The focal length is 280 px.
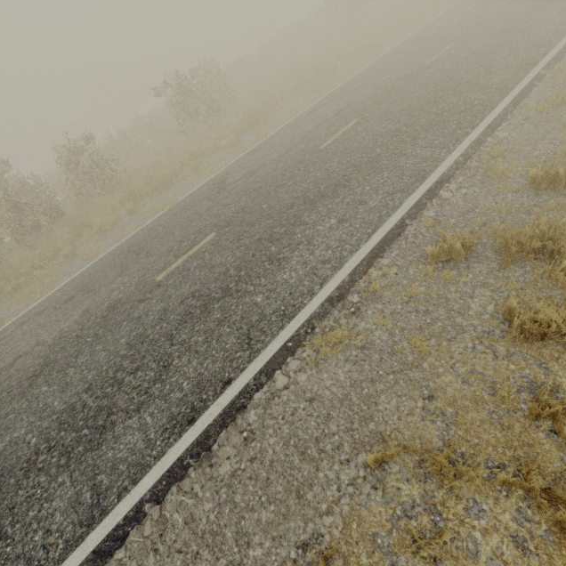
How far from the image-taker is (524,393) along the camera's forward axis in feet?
9.88

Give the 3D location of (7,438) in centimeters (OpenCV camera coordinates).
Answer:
(-460, 259, 477)

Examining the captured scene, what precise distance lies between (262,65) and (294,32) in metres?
7.86

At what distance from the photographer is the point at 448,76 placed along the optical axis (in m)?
8.75

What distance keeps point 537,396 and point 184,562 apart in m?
4.05

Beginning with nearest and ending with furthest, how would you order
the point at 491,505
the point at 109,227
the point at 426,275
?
the point at 491,505 < the point at 426,275 < the point at 109,227

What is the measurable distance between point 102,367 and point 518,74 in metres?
12.0

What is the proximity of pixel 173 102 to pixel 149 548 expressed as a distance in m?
18.1

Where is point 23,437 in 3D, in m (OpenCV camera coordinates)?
(-4.24, 2.52, 4.67)

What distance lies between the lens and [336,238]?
5450 mm

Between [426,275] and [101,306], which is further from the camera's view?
[101,306]

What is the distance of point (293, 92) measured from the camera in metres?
14.6

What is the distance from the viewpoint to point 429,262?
4.57 metres

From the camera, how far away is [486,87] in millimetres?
7511

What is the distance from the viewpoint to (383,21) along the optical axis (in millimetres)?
18156

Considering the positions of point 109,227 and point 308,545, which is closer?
point 308,545

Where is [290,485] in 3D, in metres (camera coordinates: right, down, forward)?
(0.09, 2.25, 3.18)

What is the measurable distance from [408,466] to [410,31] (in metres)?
20.2

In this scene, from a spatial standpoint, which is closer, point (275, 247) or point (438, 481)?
point (438, 481)

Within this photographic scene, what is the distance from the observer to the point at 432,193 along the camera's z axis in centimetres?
557

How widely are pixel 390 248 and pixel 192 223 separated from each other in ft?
17.6

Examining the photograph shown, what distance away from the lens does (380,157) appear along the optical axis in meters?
6.86

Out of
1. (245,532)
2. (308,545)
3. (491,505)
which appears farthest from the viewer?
(245,532)
